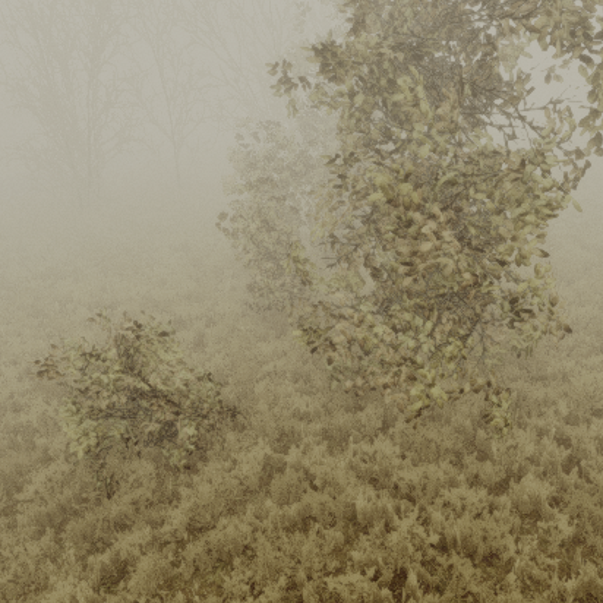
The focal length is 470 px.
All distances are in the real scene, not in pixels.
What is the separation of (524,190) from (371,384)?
2942mm

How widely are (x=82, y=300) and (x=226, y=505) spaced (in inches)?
302

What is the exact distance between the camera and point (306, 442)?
716 cm

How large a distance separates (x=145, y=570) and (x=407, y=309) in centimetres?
405

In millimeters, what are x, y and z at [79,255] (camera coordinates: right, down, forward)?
(-7177, -1562, 16281)

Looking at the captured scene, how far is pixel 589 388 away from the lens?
688cm

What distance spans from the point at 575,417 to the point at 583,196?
15.9m

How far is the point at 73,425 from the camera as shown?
20.1ft

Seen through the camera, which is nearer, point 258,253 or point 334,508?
point 334,508

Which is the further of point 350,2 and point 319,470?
point 319,470

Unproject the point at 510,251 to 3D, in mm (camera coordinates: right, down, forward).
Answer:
(2393, -580, 5092)

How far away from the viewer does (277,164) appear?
1380 centimetres

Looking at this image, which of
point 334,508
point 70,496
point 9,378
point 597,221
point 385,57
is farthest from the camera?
point 597,221

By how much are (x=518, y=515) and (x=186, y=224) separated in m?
16.7

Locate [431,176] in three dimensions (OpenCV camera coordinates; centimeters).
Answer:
(163, -156, 562)

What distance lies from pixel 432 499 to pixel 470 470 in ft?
2.62

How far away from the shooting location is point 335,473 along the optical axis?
6099 mm

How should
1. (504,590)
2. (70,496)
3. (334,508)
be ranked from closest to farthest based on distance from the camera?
(504,590) < (334,508) < (70,496)

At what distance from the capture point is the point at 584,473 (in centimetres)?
621

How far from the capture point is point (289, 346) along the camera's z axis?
9366 mm

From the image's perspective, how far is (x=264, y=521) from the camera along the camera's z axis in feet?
19.0

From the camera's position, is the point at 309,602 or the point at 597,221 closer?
the point at 309,602

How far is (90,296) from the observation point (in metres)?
12.8
